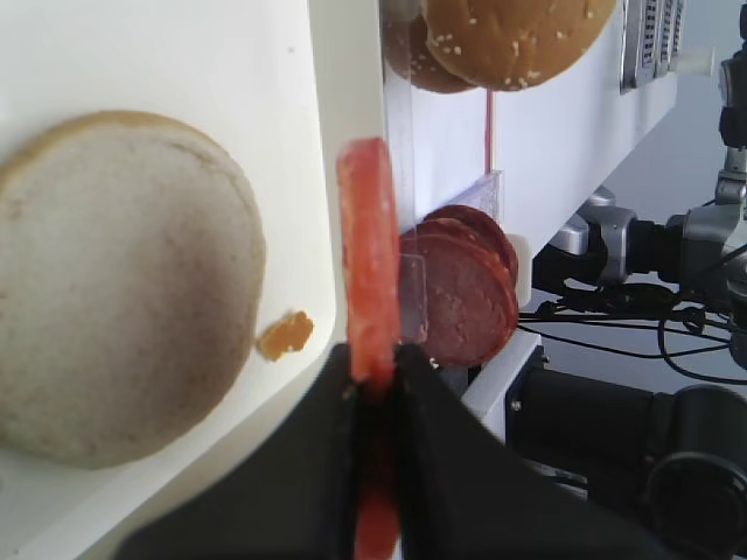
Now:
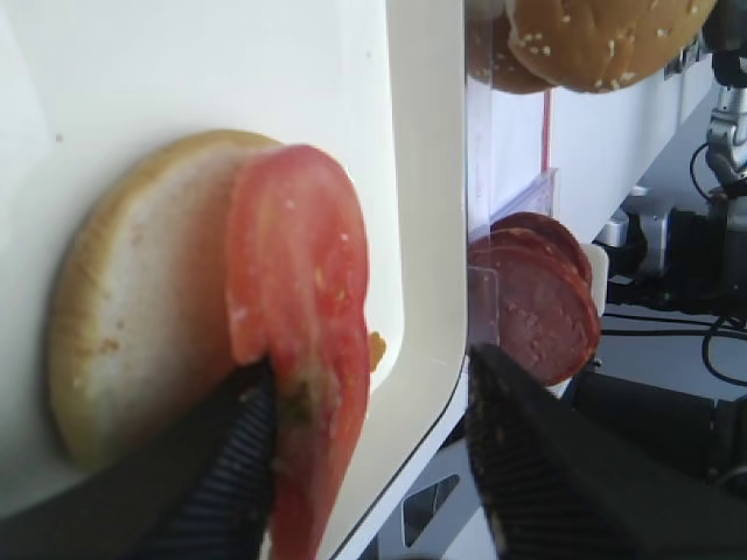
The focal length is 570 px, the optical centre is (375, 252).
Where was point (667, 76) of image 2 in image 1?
[622, 91]
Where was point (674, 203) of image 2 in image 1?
[634, 213]
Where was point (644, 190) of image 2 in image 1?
[606, 201]
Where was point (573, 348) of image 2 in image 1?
[494, 329]
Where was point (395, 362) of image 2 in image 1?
[327, 340]
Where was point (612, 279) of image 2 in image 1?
[575, 285]
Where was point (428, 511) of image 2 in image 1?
hidden
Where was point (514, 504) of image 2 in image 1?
on the gripper
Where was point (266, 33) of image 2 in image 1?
[180, 21]
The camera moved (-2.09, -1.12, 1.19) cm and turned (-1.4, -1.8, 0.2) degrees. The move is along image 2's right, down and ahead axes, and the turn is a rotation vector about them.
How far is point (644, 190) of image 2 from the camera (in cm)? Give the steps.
In image 1: (606, 201)
Lens distortion: small
Corrected for the turn = (606, 201) rotated by (1.4, 1.8, -0.2) degrees = (628, 185)
Shift in x = 628 − 644 = -16 px
Pixels from centre = 628 − 375 = 253 px
Depth = (focal length × move right − pixels from centre × move ahead) / shift = (570 × (-2.09) − 253 × 1.19) / (-16) = (-1191.3 − 301.07) / (-16) = -1492.37 / (-16) = 93.3 cm
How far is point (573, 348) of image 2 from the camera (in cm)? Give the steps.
In image 1: (494, 329)
Lens distortion: small
Corrected for the turn = (494, 329) rotated by (1.4, 1.8, -0.2) degrees = (513, 315)
Shift in x = 513 − 573 = -60 px
Pixels from centre = 513 − 375 = 138 px
Depth = (focal length × move right − pixels from centre × move ahead) / shift = (570 × (-2.09) − 138 × 1.19) / (-60) = (-1191.3 − 164.22) / (-60) = -1355.52 / (-60) = 22.6 cm
